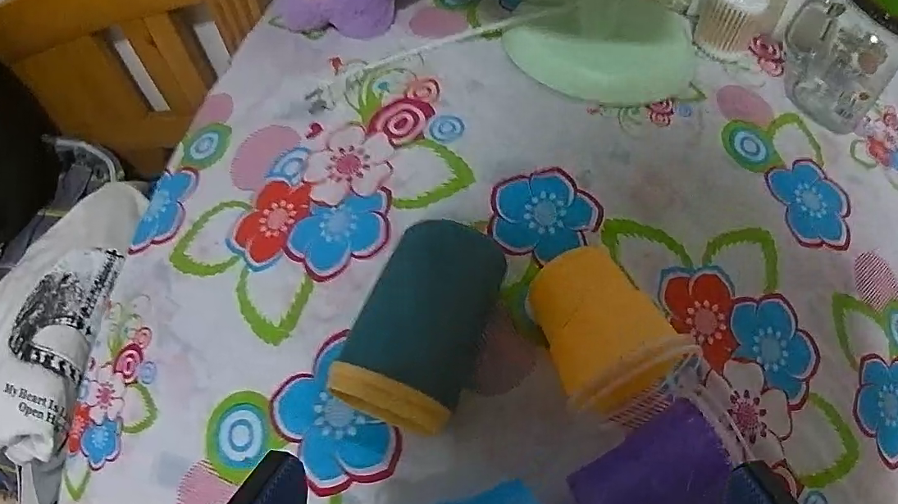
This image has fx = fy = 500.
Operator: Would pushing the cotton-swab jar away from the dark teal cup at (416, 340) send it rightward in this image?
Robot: yes
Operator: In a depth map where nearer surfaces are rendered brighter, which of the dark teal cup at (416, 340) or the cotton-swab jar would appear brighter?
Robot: the dark teal cup
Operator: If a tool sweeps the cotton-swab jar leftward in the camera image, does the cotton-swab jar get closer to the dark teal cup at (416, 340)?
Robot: yes
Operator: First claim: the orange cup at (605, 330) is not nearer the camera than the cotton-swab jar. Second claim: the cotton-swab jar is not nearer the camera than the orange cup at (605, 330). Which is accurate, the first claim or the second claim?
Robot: the second claim
